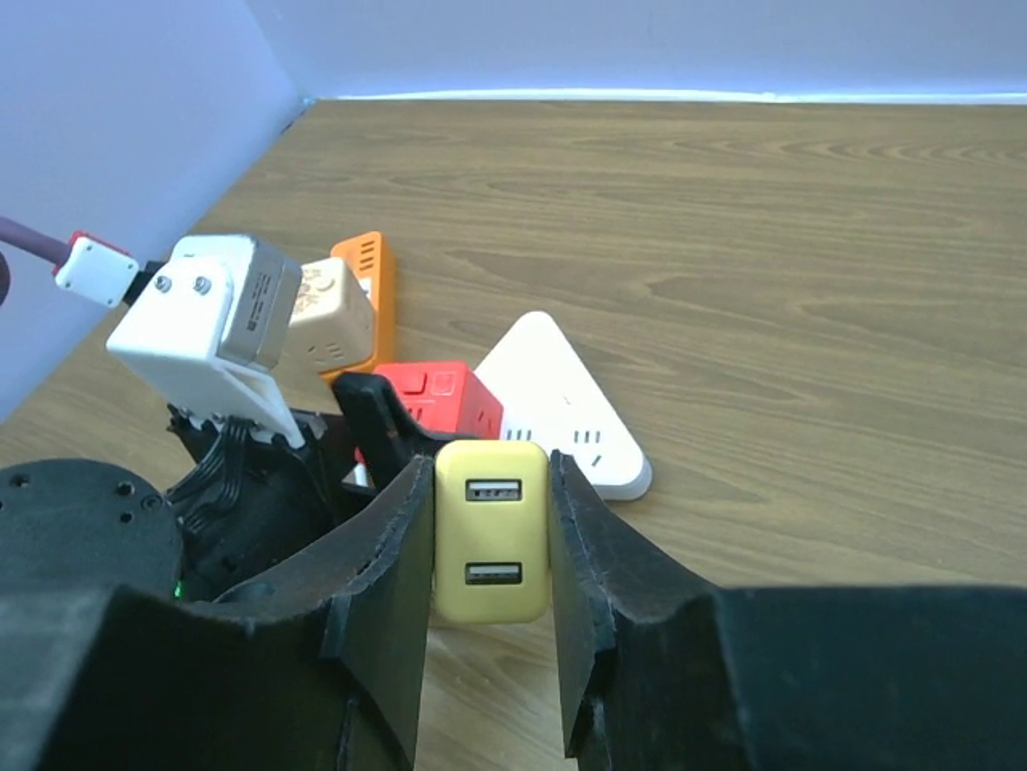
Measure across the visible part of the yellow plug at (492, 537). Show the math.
Actual span ≈ 3.9 cm
Edges: (492, 440), (492, 622)
Apparent span = 622 - 440 = 182 px
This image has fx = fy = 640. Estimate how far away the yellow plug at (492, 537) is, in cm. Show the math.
Distance from the camera = focal length * actual span / apparent span = 640 * 3.9 / 182 = 13.7 cm
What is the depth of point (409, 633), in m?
0.105
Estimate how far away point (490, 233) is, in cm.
56.0
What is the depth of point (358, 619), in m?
0.072
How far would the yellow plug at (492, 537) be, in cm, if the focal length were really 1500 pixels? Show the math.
Distance from the camera = focal length * actual span / apparent span = 1500 * 3.9 / 182 = 32.1 cm
